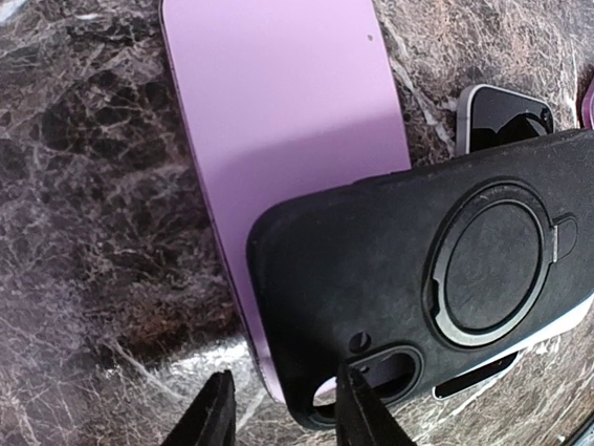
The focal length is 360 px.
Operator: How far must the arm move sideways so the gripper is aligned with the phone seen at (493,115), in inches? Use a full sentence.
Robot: The side offset from the fingertips to the phone seen at (493,115) works out to 3.5 inches to the right.
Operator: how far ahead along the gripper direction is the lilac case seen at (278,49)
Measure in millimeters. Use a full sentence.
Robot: Looking down the gripper's axis, the fingertips are behind the lilac case seen at (278,49) by 46 millimeters.
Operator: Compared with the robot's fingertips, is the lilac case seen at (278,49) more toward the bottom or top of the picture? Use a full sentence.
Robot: The lilac case seen at (278,49) is closer to the top edge than the robot's fingertips.
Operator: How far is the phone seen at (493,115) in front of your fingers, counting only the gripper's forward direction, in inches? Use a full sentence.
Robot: Measured along the approach axis, the fingertips are short of the phone seen at (493,115) by 2.8 inches.
